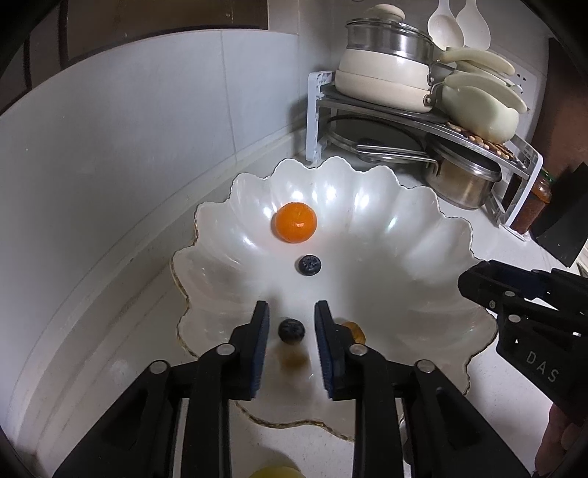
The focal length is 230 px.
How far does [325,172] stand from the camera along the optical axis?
10.35 inches

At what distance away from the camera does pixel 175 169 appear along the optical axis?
220mm

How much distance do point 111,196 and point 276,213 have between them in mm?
180

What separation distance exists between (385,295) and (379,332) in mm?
41

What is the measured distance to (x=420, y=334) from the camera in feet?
0.558

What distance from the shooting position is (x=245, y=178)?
0.233 m

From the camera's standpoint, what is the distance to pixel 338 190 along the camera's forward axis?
10.52 inches

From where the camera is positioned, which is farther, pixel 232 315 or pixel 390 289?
pixel 390 289

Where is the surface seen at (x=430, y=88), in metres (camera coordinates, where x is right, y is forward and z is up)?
(0.210, 0.228, 0.243)

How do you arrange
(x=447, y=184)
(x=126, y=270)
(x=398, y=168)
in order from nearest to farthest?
(x=126, y=270) < (x=447, y=184) < (x=398, y=168)

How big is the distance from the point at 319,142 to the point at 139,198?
0.295m

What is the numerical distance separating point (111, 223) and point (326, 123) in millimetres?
370

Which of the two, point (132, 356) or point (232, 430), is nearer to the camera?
point (232, 430)

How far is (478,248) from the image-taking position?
0.839ft

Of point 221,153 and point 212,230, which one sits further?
point 221,153

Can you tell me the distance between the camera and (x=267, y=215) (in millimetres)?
247

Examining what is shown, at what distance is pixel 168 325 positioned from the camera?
194 millimetres

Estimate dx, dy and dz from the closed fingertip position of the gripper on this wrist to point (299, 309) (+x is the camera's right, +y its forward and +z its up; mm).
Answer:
(7, 69, -19)

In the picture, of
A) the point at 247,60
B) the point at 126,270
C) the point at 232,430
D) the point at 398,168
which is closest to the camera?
the point at 232,430

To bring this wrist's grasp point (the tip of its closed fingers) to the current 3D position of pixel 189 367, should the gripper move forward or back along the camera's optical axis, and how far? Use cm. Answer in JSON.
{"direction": "back", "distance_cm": 6.3}

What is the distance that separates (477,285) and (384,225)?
0.160 meters

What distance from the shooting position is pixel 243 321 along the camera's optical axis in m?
0.179

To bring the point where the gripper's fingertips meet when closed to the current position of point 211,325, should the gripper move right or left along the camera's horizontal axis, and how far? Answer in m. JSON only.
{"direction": "left", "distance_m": 0.057}

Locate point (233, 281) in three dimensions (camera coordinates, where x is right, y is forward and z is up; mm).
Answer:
(-54, 202, -30)

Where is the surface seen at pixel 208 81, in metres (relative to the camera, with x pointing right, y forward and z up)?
(-0.096, 0.193, 0.193)

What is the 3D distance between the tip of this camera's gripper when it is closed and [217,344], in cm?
5.7
